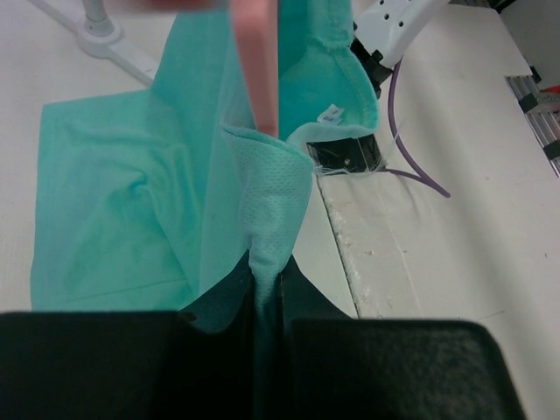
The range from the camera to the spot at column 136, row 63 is 46.9 centimeters.
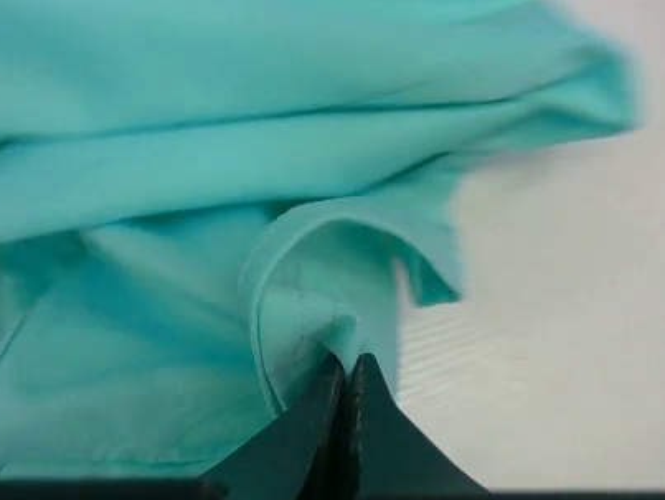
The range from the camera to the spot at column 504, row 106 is 23.0 centimeters.
